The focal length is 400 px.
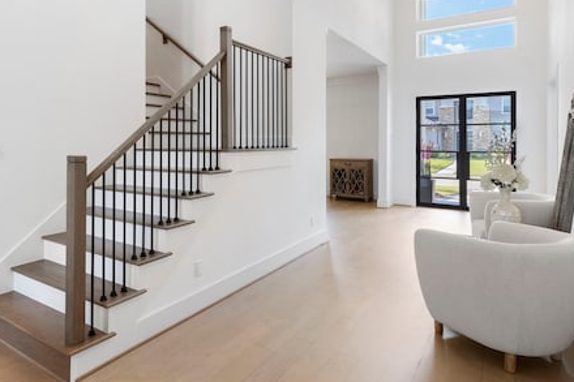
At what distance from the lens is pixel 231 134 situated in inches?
147

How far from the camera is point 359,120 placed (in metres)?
9.40

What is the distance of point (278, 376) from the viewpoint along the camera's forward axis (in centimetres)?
243

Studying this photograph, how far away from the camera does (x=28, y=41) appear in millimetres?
2883

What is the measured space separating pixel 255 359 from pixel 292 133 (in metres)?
2.71

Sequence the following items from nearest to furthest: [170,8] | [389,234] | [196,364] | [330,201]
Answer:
[196,364], [170,8], [389,234], [330,201]

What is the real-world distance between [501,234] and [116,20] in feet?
12.0

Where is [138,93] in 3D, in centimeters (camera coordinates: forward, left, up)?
(385, 151, 100)

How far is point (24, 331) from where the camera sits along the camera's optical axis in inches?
96.0

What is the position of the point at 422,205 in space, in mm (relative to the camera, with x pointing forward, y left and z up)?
(8842, -2804, -266)

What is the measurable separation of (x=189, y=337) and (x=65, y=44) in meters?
2.59

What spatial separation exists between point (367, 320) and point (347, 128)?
6871mm

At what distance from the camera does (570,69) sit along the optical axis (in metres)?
4.49

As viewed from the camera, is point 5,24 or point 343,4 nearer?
point 5,24

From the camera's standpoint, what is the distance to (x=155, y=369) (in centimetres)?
242

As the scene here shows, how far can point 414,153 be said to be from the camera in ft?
28.8

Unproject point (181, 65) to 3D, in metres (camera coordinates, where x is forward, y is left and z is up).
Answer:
(5.09, 1.41, 1.68)

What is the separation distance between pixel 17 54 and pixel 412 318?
3680mm

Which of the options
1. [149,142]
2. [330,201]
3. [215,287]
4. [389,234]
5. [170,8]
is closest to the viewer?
[215,287]

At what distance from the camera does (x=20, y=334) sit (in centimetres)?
248

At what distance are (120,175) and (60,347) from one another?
2.06 meters

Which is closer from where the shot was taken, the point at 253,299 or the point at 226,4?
the point at 253,299
